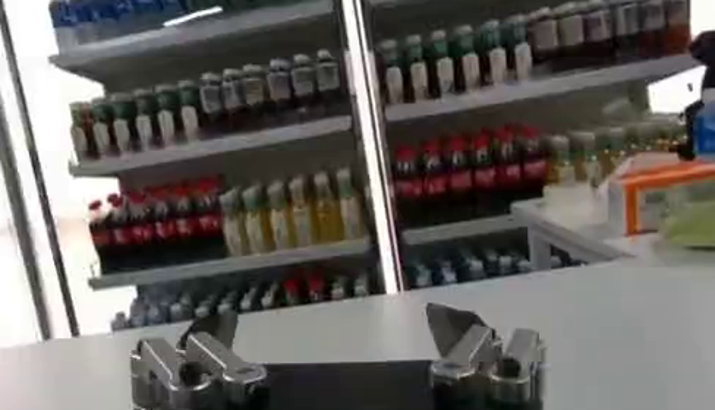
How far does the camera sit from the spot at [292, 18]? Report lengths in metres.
1.426 metres
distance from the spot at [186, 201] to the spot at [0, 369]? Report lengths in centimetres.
88.4 centimetres
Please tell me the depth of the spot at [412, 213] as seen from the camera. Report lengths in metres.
1.445 metres
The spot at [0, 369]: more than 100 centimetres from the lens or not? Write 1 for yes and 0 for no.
0
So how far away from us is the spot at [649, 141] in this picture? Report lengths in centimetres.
138.8 centimetres
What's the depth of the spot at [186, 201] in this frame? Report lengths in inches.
57.2 inches
